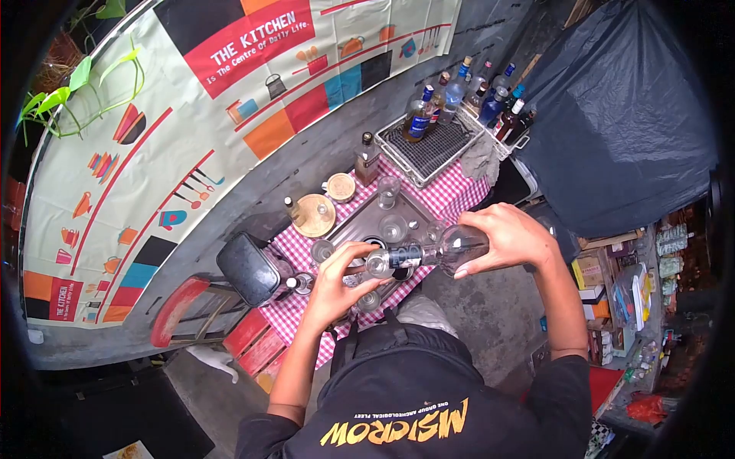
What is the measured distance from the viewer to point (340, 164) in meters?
0.838

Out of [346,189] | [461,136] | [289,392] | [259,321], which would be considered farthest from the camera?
[259,321]

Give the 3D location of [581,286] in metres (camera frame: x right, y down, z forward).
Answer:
(1.491, 0.442, 1.062)

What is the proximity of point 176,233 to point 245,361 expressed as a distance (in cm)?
89.1

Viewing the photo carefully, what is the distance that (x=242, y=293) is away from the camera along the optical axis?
22.07 inches

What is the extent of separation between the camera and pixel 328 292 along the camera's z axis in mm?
344

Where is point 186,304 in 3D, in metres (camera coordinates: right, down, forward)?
(-0.670, 0.307, 0.652)

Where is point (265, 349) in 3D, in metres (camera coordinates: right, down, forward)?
(-0.499, 0.634, 0.974)

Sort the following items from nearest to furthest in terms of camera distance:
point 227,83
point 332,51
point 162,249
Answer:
point 227,83 → point 332,51 → point 162,249

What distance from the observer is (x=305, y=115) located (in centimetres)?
51.0

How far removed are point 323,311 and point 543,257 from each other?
0.343m

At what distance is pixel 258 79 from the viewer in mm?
331

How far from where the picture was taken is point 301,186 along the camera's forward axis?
0.773 m

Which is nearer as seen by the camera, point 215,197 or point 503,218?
point 503,218

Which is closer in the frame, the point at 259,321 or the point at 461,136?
the point at 461,136

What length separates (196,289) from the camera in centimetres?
65.2

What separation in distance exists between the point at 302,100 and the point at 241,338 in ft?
3.781

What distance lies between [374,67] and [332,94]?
13.4 centimetres

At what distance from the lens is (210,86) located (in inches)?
10.55

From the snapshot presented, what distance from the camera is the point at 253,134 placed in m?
0.437

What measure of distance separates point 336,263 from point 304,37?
40.2 cm

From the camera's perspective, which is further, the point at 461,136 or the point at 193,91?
the point at 461,136

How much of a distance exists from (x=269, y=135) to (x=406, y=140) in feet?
1.909
